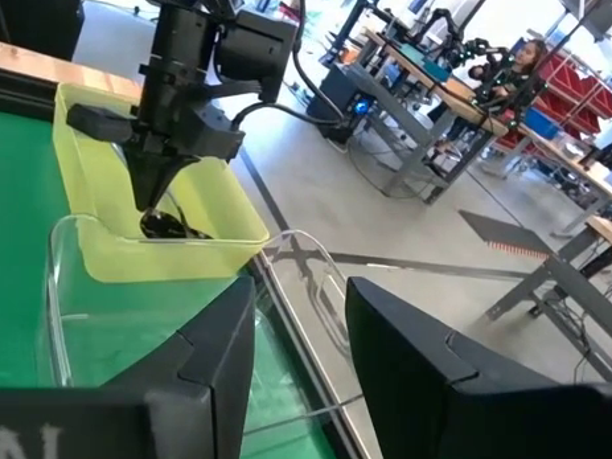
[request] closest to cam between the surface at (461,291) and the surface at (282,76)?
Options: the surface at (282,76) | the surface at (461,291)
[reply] the surface at (282,76)
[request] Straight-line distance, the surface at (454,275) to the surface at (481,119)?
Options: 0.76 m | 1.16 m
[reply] 1.16 m
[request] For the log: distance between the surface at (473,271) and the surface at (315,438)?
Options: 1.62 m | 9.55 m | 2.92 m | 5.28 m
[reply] 2.92 m
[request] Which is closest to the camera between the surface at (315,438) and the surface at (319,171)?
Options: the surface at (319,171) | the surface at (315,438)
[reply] the surface at (315,438)
